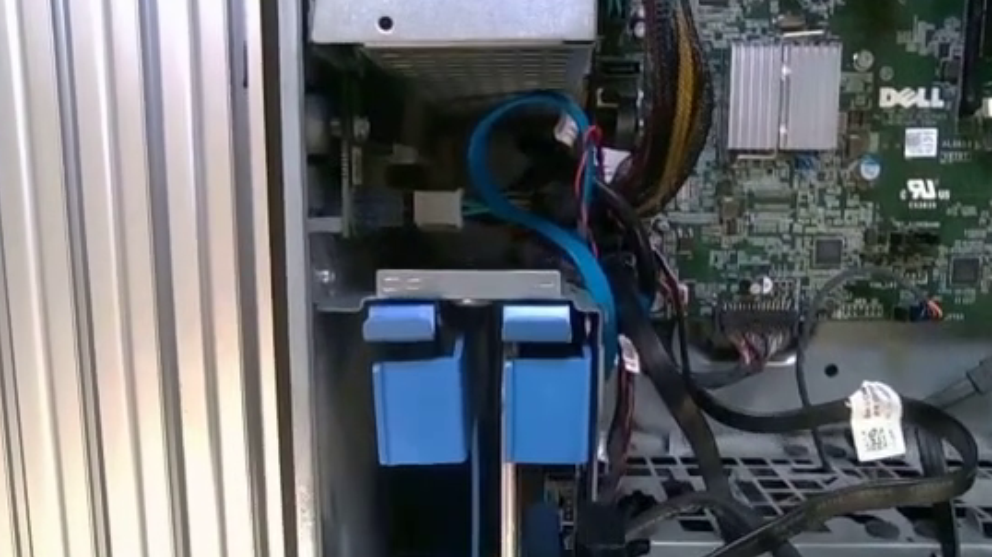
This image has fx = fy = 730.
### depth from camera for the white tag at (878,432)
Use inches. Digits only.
12

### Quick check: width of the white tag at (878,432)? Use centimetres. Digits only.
2

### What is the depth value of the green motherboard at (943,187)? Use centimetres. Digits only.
30

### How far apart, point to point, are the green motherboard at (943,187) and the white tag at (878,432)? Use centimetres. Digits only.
11

